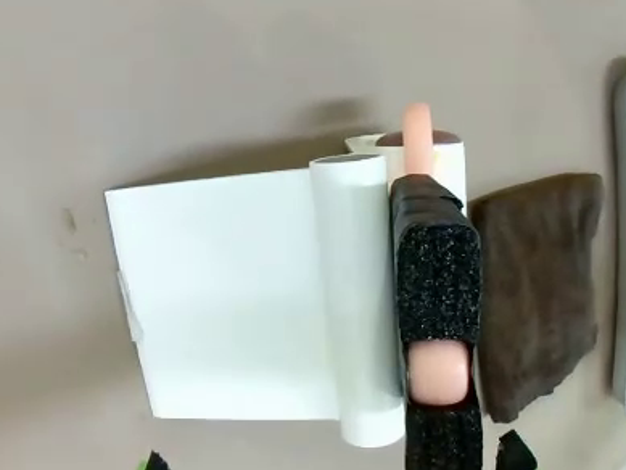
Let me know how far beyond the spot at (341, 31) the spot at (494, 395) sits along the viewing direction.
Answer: Approx. 101 mm
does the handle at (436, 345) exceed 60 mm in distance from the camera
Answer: Yes
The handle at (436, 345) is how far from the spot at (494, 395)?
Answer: Approx. 281 mm
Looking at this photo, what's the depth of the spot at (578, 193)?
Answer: Approx. 424 mm
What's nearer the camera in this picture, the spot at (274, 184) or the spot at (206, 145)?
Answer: The spot at (274, 184)
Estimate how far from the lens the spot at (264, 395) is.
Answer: Approx. 228 mm
